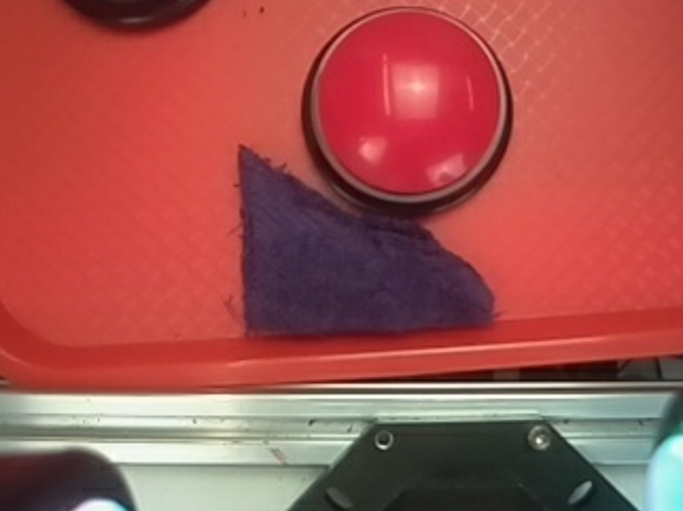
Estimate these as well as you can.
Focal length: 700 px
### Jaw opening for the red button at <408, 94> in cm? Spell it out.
eight centimetres

